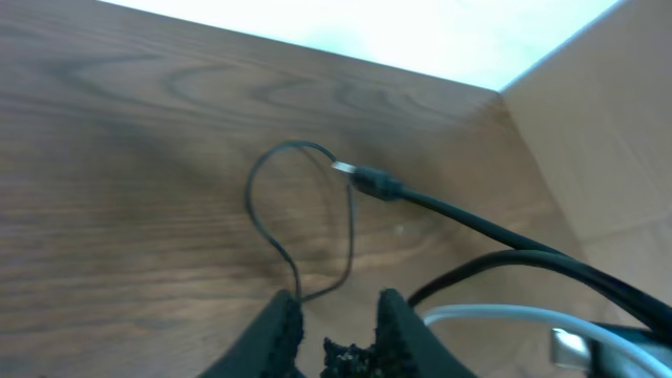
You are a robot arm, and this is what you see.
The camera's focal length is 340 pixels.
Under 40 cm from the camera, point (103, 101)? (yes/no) Yes
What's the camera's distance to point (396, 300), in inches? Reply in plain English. Point (396, 300) appears at a camera distance of 3.4 in.
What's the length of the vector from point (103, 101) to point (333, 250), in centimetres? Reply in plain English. A straight line from point (103, 101) to point (333, 250) would be 27.5 cm long.
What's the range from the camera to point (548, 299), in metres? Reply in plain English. Point (548, 299) sits 0.597 m from the camera.
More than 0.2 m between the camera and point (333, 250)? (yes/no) Yes
